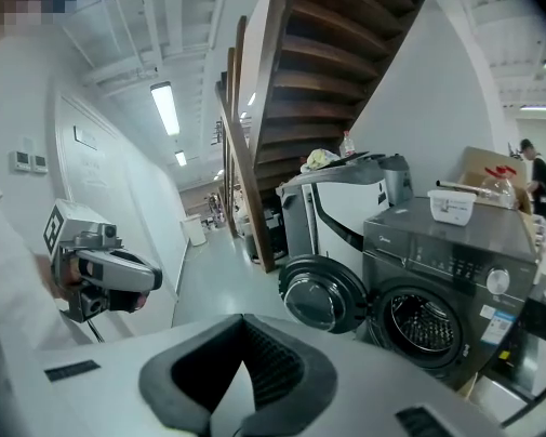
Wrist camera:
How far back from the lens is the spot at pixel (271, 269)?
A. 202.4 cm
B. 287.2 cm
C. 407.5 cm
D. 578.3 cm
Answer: A
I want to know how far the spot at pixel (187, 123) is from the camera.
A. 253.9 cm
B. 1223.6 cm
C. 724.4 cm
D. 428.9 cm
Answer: A
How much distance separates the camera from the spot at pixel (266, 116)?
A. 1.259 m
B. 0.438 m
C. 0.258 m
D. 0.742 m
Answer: A
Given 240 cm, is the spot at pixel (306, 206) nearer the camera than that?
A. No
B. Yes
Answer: B
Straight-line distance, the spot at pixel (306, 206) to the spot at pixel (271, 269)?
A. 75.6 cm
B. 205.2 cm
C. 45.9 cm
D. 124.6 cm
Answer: D
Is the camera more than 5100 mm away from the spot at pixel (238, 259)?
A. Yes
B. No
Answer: B
